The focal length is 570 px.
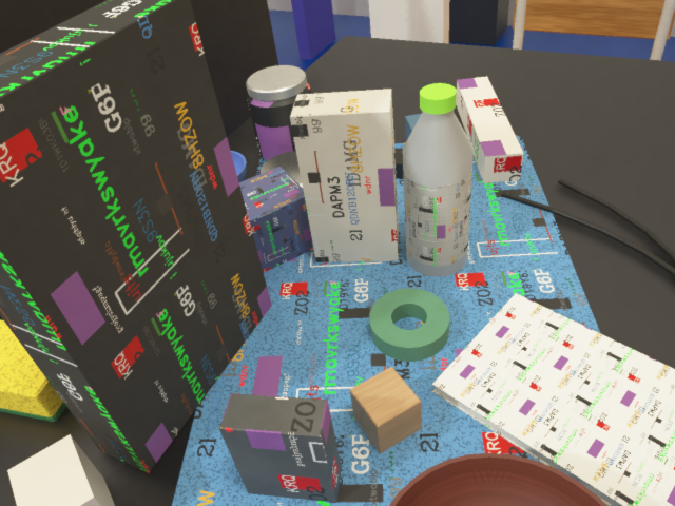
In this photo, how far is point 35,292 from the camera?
0.316m

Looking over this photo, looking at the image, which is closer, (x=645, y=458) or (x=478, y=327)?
(x=645, y=458)

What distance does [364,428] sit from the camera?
0.448 meters

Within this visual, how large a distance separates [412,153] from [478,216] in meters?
0.174

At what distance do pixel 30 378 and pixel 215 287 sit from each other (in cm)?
17.9

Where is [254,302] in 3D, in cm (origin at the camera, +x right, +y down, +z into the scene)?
(-7.8, 4.6, 53.6)

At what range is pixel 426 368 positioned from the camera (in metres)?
0.492

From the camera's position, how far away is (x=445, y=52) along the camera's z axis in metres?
0.985

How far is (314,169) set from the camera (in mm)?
530

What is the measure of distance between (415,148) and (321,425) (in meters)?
0.255

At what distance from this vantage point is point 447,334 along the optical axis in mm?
507

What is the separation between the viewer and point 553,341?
0.485 meters

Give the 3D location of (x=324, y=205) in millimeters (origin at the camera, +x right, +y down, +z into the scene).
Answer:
(-13, -47, 557)

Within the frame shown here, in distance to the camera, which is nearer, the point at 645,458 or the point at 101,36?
the point at 101,36

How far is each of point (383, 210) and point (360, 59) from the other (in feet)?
1.767

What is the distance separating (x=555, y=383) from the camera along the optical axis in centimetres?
45.4

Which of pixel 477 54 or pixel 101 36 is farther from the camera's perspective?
pixel 477 54

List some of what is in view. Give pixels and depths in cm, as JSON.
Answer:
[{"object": "book", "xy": [593, 407], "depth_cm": 43.5}, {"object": "box", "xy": [348, 174], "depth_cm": 53.0}]
